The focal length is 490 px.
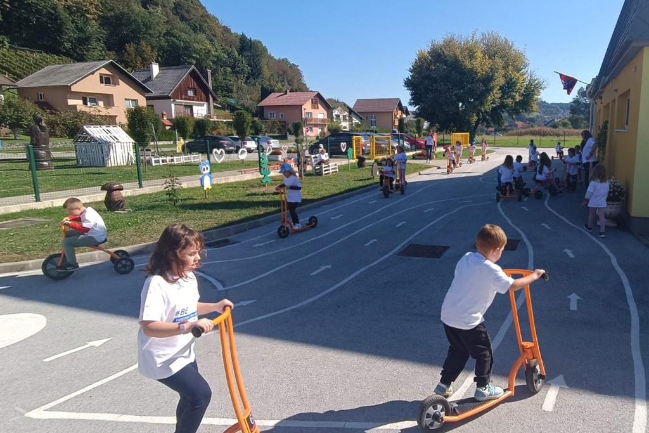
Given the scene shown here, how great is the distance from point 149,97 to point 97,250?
61.7m

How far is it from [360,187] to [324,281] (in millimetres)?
12064

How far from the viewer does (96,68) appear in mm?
51406

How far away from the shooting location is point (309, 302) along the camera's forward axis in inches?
287

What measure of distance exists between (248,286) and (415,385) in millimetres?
4035

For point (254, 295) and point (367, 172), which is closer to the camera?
point (254, 295)

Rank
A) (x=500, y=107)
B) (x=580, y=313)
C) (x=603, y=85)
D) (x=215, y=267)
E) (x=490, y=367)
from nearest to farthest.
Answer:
1. (x=490, y=367)
2. (x=580, y=313)
3. (x=215, y=267)
4. (x=603, y=85)
5. (x=500, y=107)

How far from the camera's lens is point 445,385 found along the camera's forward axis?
4230 millimetres

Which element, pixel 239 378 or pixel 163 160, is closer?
pixel 239 378

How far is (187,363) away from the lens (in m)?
3.25

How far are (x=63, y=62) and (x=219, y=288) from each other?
70.5 meters

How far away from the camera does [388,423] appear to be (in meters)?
4.14

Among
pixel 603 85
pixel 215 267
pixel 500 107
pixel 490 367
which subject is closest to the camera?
pixel 490 367

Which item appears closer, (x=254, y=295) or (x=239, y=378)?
(x=239, y=378)

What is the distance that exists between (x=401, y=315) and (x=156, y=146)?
1040 inches

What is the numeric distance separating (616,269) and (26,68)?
66.8 metres

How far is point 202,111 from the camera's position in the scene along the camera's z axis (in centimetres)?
7238

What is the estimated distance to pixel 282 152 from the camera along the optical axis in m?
33.2

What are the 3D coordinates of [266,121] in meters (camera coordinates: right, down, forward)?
(-8.49, -13.92, 72.31)

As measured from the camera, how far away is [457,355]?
163 inches

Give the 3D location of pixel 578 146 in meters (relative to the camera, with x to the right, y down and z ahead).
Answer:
(11.32, -3.13, 21.98)

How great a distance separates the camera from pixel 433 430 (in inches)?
156

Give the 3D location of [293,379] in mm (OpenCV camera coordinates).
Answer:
(-309, 1636, 4961)
